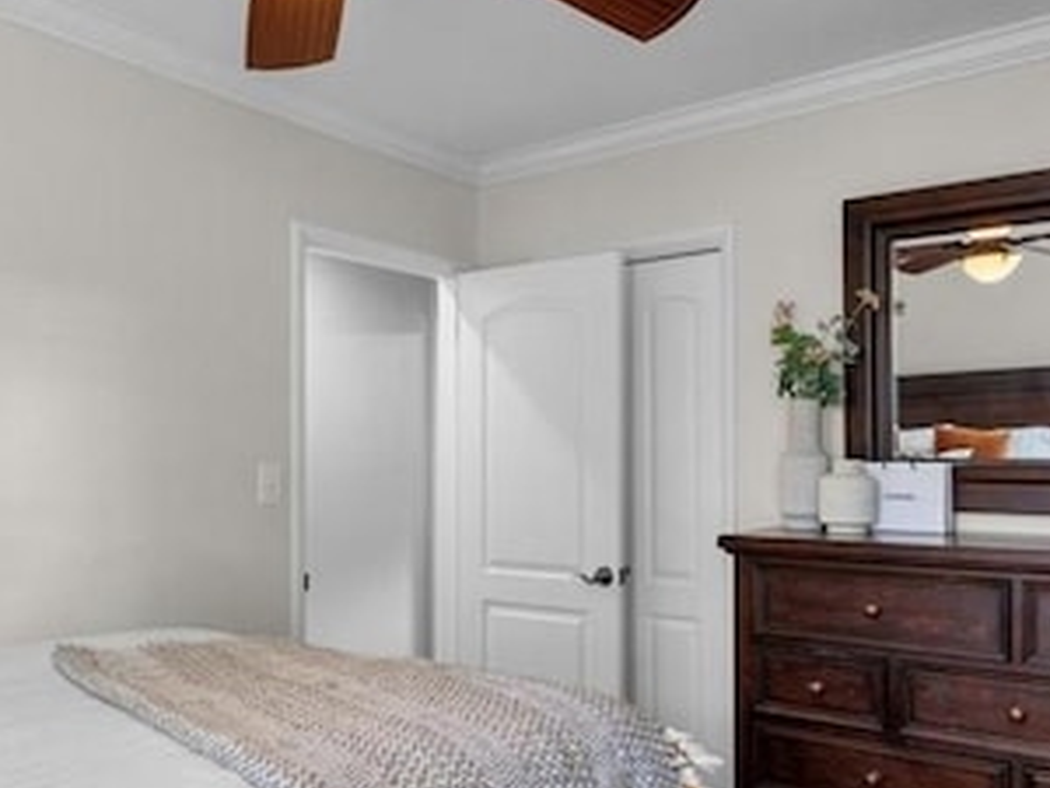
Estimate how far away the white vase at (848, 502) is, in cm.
282.2
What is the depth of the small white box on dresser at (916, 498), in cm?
280.5
